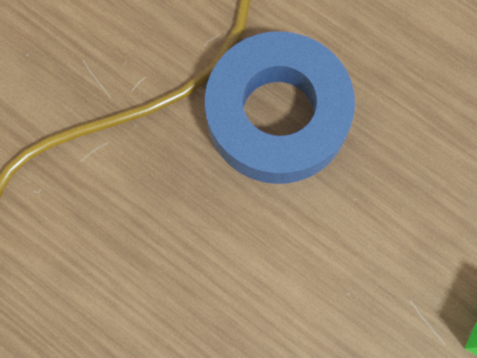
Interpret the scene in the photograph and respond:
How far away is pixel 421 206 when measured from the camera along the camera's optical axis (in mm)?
326

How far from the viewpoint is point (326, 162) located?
324 millimetres

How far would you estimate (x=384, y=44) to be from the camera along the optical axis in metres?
0.34

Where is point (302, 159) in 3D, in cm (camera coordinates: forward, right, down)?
(31.2, 2.7, -0.8)

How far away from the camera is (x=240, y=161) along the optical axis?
0.31 meters

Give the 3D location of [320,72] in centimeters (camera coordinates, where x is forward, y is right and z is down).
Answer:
(32.1, 3.5, -4.6)

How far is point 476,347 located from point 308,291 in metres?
0.07

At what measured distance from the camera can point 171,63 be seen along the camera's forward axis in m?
0.34

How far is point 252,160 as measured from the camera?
312mm

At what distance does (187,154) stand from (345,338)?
105 millimetres

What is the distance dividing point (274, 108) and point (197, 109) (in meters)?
0.04

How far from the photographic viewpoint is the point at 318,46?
12.77 inches

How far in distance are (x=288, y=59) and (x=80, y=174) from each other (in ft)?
0.34

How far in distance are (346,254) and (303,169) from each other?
0.04 metres

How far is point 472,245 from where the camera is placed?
0.32 meters

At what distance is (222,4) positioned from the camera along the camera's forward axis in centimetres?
35.1

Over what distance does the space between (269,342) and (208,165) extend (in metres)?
0.08

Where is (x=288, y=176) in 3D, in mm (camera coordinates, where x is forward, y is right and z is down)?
(316, 21, -1)
